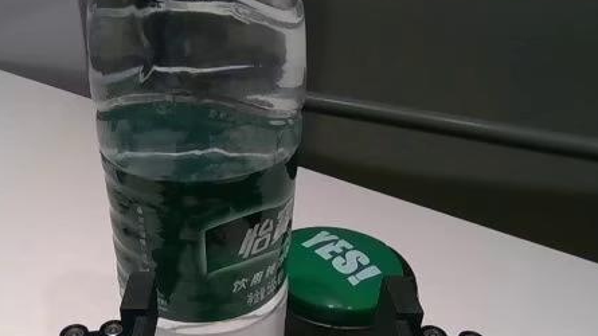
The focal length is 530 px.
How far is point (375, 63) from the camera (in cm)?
80.2
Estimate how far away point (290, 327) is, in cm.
23.8
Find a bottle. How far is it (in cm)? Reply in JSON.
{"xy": [198, 59], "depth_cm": 13.1}
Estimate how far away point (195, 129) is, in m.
0.140
